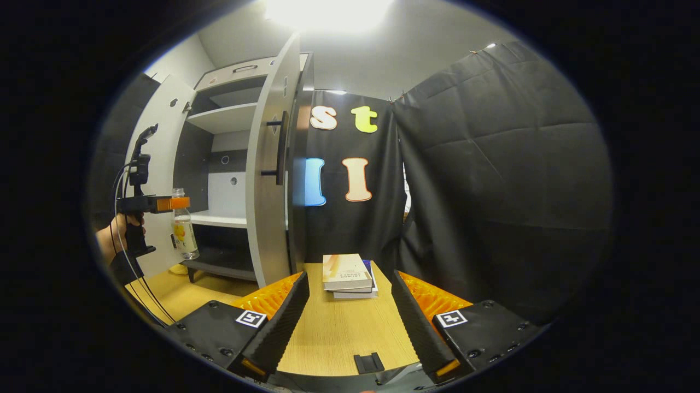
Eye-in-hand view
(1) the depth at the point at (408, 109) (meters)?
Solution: 1.002
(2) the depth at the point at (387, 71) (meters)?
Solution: 1.171
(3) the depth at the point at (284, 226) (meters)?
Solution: 0.466
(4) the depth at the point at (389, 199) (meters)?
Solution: 1.131
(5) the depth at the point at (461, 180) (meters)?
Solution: 0.645
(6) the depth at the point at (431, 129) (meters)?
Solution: 0.805
